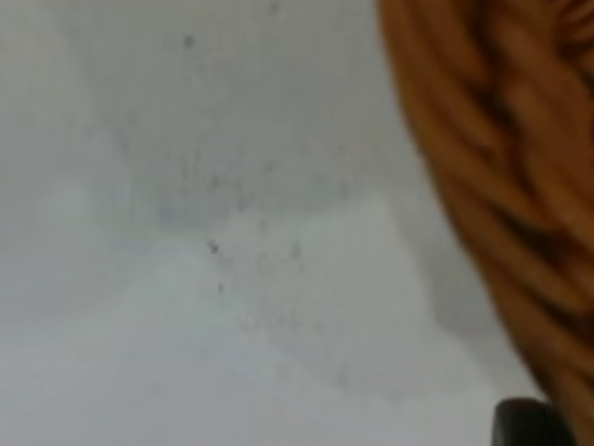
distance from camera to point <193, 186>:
8.3in
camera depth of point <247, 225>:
8.5in
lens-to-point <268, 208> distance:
8.5in
